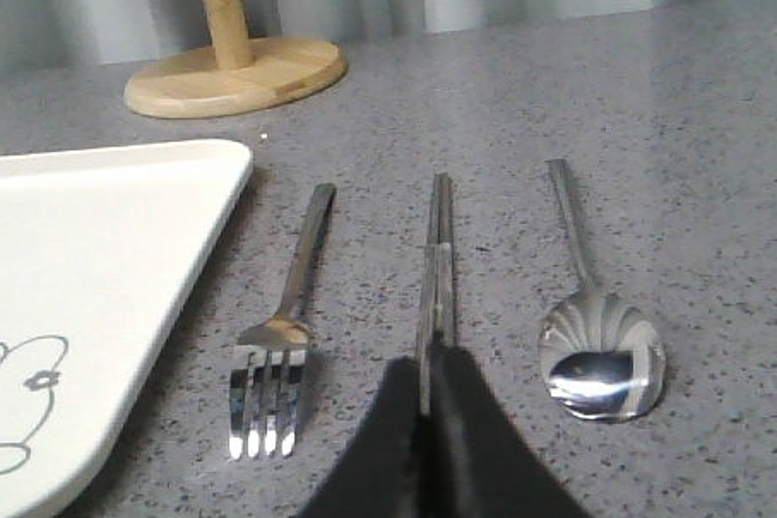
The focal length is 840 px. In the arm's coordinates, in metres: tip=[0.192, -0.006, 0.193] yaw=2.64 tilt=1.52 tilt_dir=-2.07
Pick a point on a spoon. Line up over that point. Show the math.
Spoon: at (601, 354)
Spot straight below the gripper: below the picture
Error right in the picture ~ 0.043 m
Error up in the picture ~ 0.118 m
Picture right, in the arm's axes = (cos(yaw), sin(yaw)) = (cos(2.64), sin(2.64)) = (-0.877, 0.481)
Picture up, in the arm's axes = (-sin(yaw), cos(yaw)) = (-0.481, -0.877)
Move = error right * picture right + error up * picture up = 0.043 * (-0.877, 0.481) + 0.118 * (-0.481, -0.877) = (-0.094, -0.083) m
Target = tip + move = (0.192, -0.006) + (-0.094, -0.083) = (0.098, -0.089) m
Length of the move = sqrt((-0.094)**2 + (-0.083)**2) = 0.125 m
Lined up before the move (within 0.02 m)? 0.125 >= 0.02, so no
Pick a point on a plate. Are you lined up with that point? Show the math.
Plate: at (35, 274)
Spot straight below the gripper: below the picture
Error right in the picture ~ -0.175 m
Error up in the picture ~ 0.214 m
Picture right, in the arm's axes = (cos(yaw), sin(yaw)) = (cos(2.64), sin(2.64)) = (-0.877, 0.481)
Picture up, in the arm's axes = (-sin(yaw), cos(yaw)) = (-0.481, -0.877)
Move = error right * picture right + error up * picture up = -0.175 * (-0.877, 0.481) + 0.214 * (-0.481, -0.877) = (0.051, -0.272) m
Target = tip + move = (0.192, -0.006) + (0.051, -0.272) = (0.243, -0.278) m
Length of the move = sqrt(0.051**2 + (-0.272)**2) = 0.277 m
Lined up (within 0.02 m)? 0.277 >= 0.02, so no
